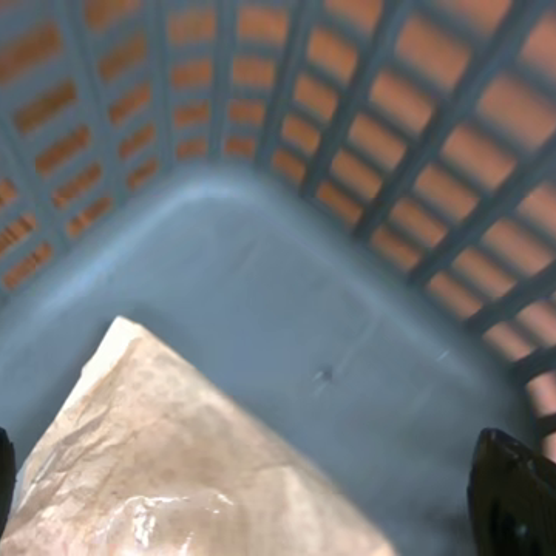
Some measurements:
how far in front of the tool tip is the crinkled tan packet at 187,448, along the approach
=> The gripper's remaining advance to be level with the crinkled tan packet at 187,448 is 9.2 centimeters.
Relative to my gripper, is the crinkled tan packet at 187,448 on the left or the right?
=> To reach the crinkled tan packet at 187,448, the hand has to go left.
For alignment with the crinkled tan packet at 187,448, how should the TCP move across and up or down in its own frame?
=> To line the gripper up with the crinkled tan packet at 187,448 in its own frame, it should move 2.0 centimeters left and 8.9 centimeters down.
